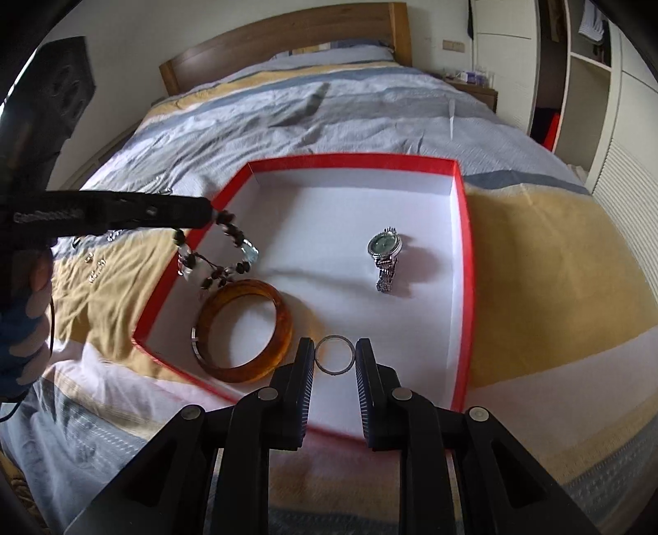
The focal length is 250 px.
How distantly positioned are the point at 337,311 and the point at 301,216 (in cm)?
10.1

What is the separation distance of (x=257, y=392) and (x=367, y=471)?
0.235 ft

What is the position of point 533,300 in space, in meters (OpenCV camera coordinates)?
(0.133, 0.013, 0.131)

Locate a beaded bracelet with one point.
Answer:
[218, 257]

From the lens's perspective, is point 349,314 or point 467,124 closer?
point 349,314

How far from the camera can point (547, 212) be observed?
0.169m

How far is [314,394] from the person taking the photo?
0.442 ft

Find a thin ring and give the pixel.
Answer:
(335,355)

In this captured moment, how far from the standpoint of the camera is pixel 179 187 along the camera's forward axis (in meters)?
0.319

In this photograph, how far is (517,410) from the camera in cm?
9.7

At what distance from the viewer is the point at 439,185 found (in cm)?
19.8

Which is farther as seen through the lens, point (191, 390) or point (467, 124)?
point (467, 124)

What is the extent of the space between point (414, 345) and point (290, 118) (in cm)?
42.6

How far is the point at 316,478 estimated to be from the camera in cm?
9.6

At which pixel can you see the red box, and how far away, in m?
(463, 264), 0.139 m

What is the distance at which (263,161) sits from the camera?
23.0 cm

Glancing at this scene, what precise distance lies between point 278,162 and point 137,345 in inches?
8.00

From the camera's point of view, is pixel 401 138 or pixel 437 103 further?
pixel 437 103

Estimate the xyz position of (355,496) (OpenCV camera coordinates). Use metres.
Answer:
(0.010, 0.102, 0.088)

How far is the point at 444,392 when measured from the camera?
122 millimetres
